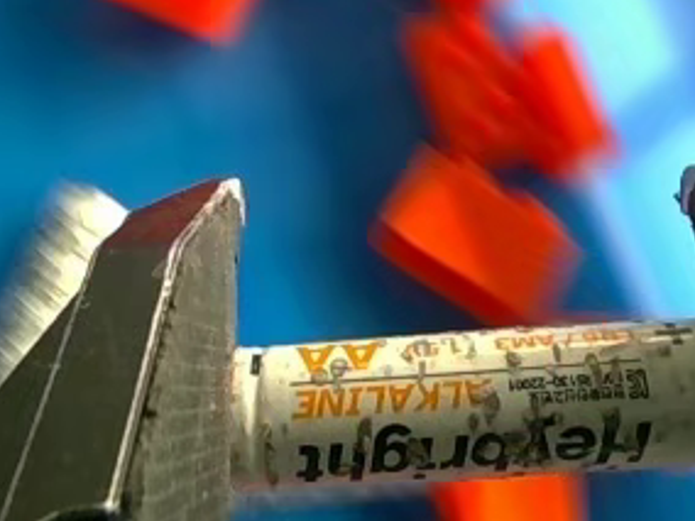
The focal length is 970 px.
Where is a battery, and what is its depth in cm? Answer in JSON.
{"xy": [478, 407], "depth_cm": 9.1}
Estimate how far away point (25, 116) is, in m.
0.174
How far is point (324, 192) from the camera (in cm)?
18.1
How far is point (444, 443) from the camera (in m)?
0.092
